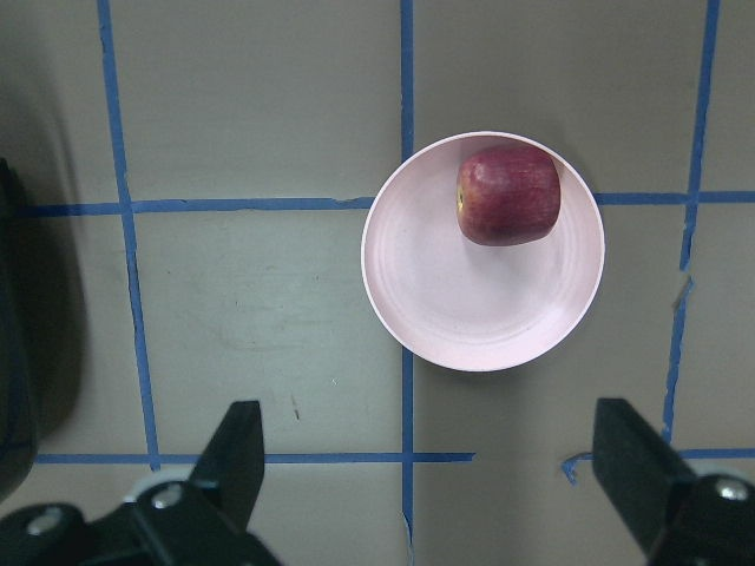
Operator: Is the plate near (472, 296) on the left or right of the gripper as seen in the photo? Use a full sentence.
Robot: With respect to the fingers, the plate near (472, 296) is located on the right.
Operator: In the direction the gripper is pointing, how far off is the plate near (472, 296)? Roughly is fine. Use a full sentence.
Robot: Ignoring sideways offset, the plate near (472, 296) is ahead of the fingertips along the gripper's axis by 31 centimeters.
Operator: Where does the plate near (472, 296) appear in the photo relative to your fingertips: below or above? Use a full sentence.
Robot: In the photo, the plate near (472, 296) is above the fingertips.
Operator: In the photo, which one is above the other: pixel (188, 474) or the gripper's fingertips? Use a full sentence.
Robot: In the photo, the gripper's fingertips are above pixel (188, 474).
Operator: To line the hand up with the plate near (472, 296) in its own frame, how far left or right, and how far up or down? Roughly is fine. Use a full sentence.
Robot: The alignment correction needed for the plate near (472, 296) in gripper coordinates is 5 centimeters right and 4 centimeters down.
